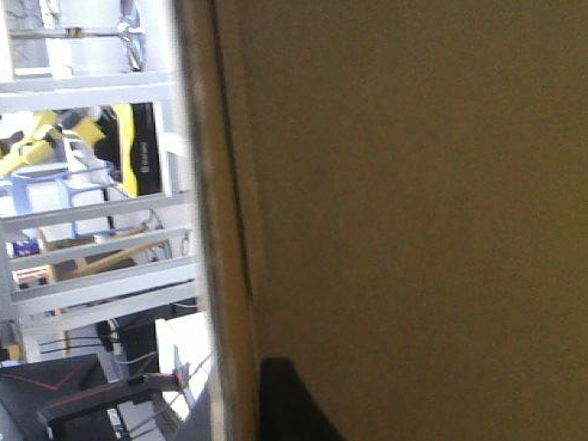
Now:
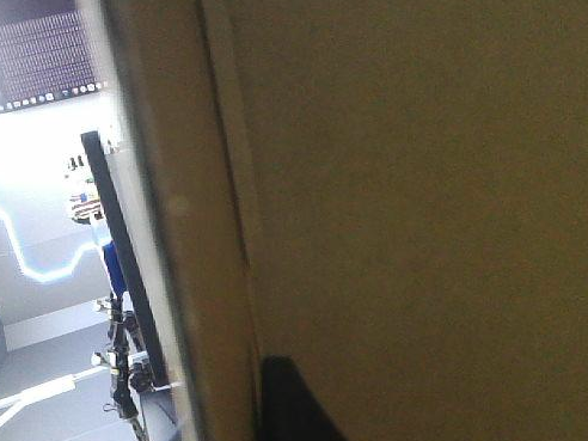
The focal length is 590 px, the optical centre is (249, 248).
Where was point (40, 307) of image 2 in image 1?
out of view
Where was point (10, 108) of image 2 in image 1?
out of view
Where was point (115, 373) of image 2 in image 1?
out of view
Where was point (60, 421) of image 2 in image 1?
out of view
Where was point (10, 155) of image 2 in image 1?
out of view
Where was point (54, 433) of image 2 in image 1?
out of view
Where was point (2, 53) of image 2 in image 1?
out of view
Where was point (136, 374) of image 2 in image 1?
out of view
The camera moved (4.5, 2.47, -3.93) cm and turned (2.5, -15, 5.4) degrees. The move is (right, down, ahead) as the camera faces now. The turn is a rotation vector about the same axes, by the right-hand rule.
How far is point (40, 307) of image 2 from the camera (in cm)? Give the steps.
In image 1: out of view, so can't triangulate
Estimated depth ≈ 544.2 cm
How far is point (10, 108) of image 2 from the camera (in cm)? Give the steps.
In image 1: out of view, so can't triangulate
Estimated depth ≈ 479.9 cm
